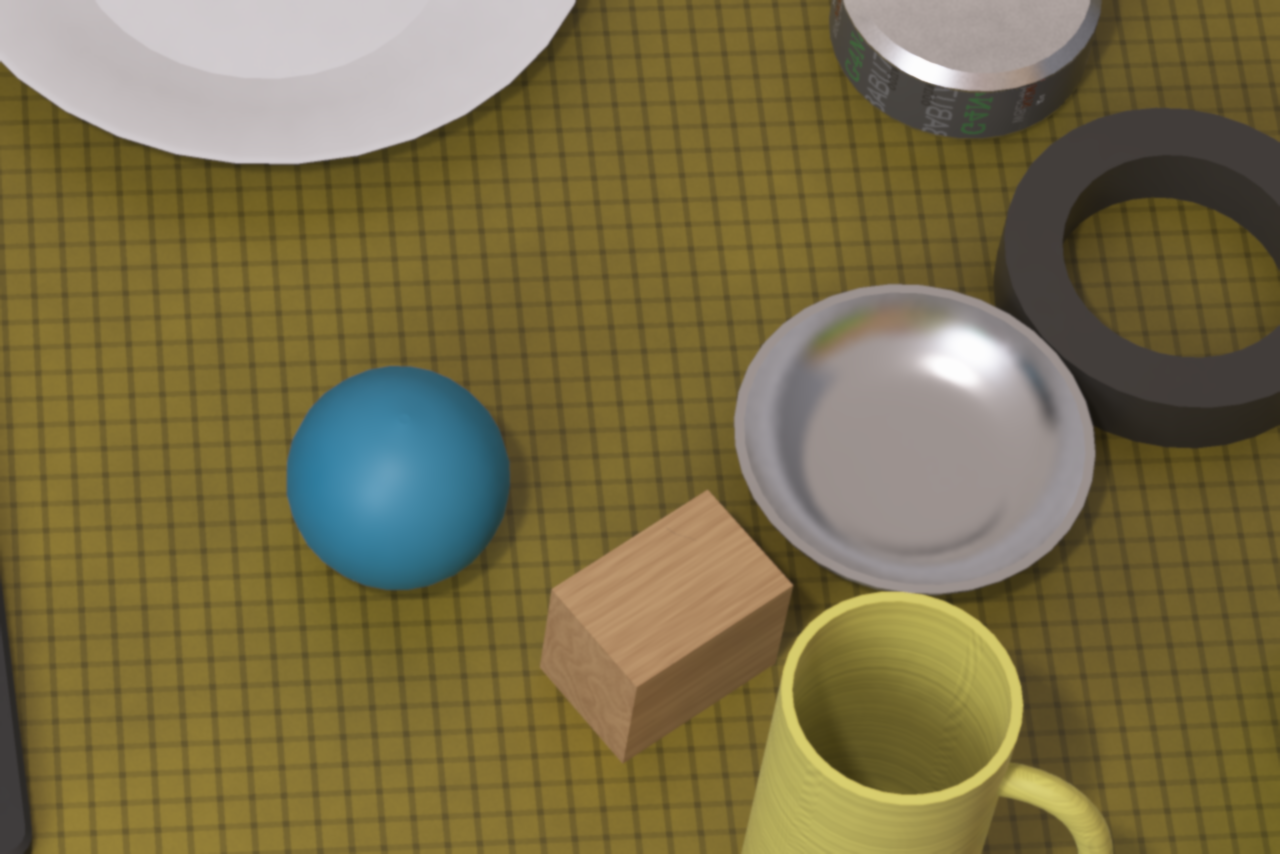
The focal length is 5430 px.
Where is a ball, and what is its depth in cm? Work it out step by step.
Position in the image: (398, 478)
Edge pixels: (398, 366), (398, 589)
Size in the image = 589 − 366 = 223 px
Real size ≈ 6.6 cm
Distance from the camera = focal length × real size / size in the image = 5430 × 6.6 / 223 = 160.7 cm
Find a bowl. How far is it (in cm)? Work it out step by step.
Position in the image: (914, 439)
Edge pixels: (736, 410), (1092, 469)
Size in the image = √((1092 − 736)² + (469 − 410)²) = 361 px
Real size ≈ 11.0 cm
Distance from the camera = focal length × real size / size in the image = 5430 × 11.0 / 361 = 165.5 cm
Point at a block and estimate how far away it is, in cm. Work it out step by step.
Position in the image: (665, 626)
Edge pixels: (562, 693), (767, 557)
Size in the image = √((767 − 562)² + (693 − 557)²) = 246 px
Real size ≈ 7.5 cm
Distance from the camera = focal length × real size / size in the image = 5430 × 7.5 / 246 = 165.5 cm
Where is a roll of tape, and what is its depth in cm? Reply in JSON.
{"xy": [1088, 348], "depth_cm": 167.7}
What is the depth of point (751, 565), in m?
1.598
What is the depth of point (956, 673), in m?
1.537
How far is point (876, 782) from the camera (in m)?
1.606
